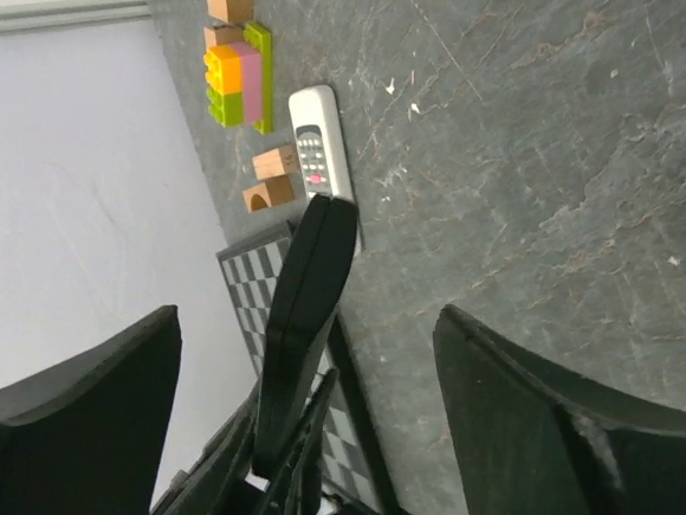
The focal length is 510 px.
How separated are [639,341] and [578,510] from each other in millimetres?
181

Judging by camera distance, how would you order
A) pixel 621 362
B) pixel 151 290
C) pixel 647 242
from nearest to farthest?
pixel 647 242 → pixel 621 362 → pixel 151 290

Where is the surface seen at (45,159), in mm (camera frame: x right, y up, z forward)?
(-445, 147, 736)

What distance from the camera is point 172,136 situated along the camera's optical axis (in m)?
0.821

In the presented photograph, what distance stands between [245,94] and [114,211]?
423mm

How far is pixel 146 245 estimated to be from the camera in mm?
789

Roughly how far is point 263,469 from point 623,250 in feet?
0.561

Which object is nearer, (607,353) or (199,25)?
(607,353)

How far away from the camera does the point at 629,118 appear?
20.1 centimetres

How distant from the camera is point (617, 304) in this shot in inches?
9.06

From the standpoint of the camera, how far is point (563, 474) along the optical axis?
0.076 metres

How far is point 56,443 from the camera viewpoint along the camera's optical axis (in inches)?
2.97

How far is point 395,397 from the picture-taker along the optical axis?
17.34 inches

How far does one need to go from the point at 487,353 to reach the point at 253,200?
44.9 centimetres

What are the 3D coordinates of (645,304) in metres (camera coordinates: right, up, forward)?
(0.126, -0.020, 0.220)

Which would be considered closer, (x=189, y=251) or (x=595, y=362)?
(x=595, y=362)

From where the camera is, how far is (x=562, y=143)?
22.9 cm

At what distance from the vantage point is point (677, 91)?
0.606 feet

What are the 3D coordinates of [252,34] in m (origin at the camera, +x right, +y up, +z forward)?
(-0.079, 0.194, 0.440)

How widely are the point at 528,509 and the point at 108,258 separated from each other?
78.1cm

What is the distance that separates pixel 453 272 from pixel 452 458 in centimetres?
15.8

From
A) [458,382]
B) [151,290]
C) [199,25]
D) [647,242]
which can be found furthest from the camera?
[151,290]
